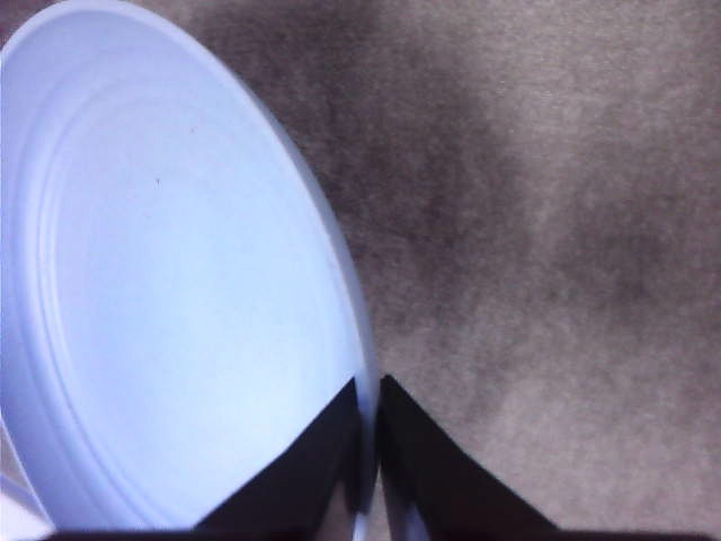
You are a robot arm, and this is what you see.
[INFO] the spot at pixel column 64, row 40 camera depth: 0.144 m.
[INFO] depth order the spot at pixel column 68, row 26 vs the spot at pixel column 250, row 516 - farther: The spot at pixel column 68, row 26.
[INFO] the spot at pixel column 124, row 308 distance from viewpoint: 0.192 m.
